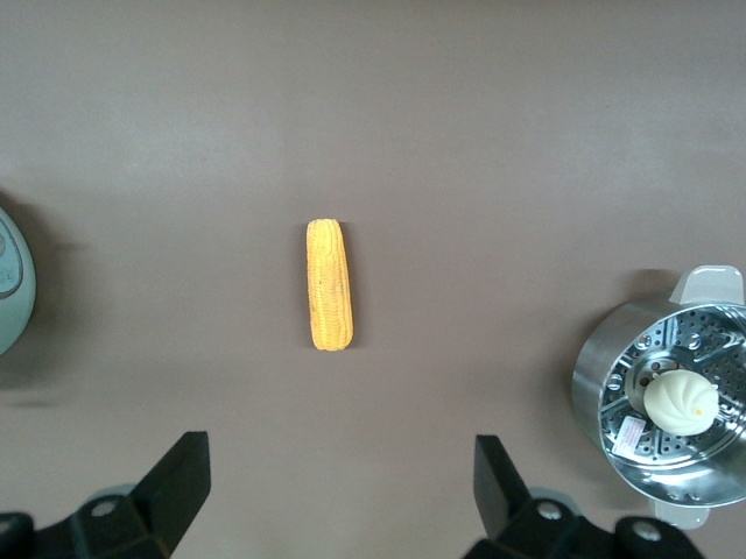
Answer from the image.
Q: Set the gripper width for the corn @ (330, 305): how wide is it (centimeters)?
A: 4.7 cm
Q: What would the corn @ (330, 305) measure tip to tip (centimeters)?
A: 15.3 cm
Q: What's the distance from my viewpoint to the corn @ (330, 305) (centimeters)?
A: 51.6 cm
